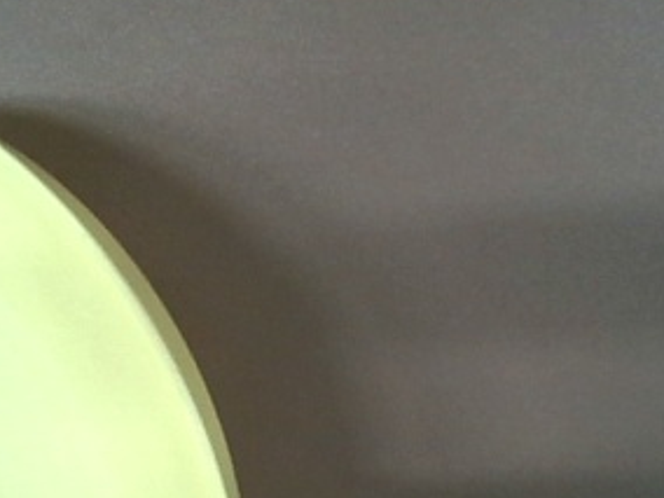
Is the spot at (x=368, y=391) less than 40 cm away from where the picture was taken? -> Yep.
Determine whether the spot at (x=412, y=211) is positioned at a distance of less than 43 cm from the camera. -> Yep.
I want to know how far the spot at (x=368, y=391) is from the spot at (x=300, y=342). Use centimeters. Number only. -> 1.9
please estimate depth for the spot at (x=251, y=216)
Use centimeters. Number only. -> 20.8
